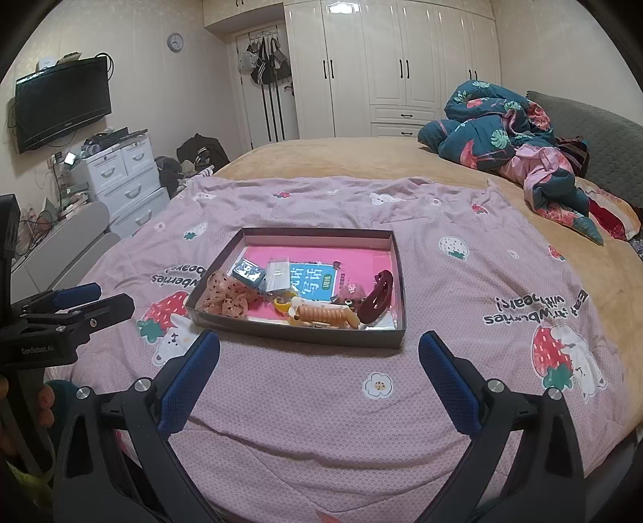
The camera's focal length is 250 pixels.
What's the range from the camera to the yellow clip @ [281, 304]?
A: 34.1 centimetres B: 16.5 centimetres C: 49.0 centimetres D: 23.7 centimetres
A
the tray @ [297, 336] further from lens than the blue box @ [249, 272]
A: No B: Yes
A
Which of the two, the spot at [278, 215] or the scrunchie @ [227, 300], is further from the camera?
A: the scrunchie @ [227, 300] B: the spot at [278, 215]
B
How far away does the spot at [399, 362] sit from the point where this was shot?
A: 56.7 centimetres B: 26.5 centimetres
B
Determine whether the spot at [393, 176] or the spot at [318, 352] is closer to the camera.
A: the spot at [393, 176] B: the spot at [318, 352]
B
